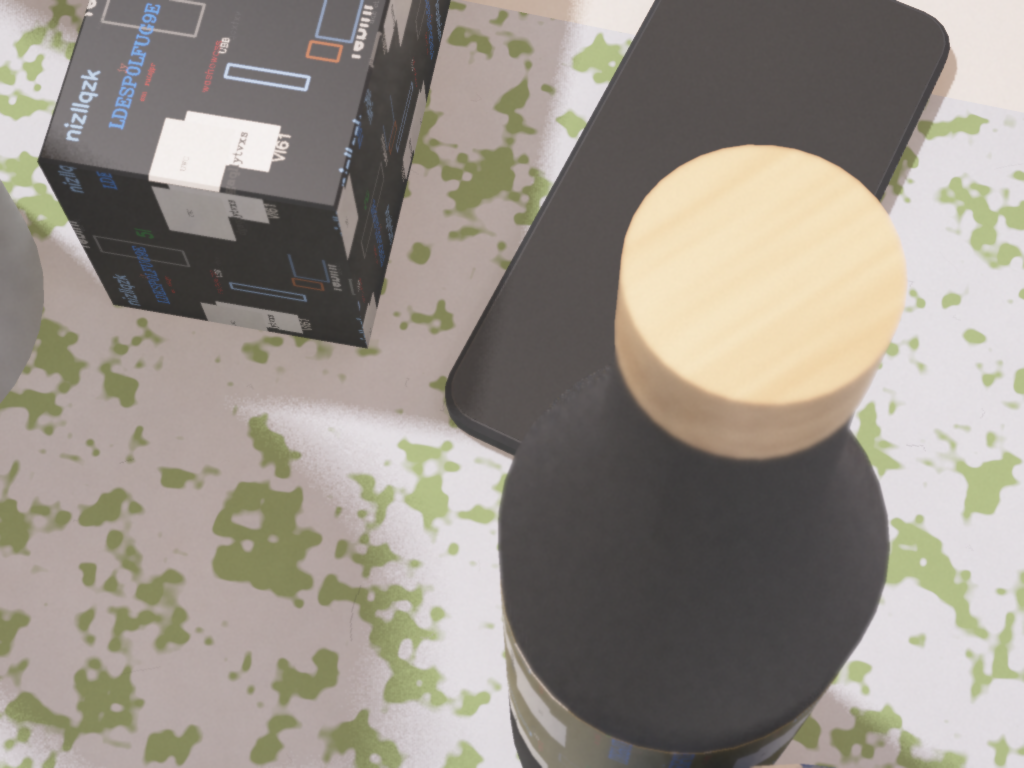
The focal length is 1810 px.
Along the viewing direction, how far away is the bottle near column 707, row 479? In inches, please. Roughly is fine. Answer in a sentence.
It's roughly 8 inches from the lens.
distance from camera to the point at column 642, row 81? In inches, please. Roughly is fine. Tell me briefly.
18 inches or so.
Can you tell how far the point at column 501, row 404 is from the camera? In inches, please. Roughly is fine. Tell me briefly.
17 inches or so.
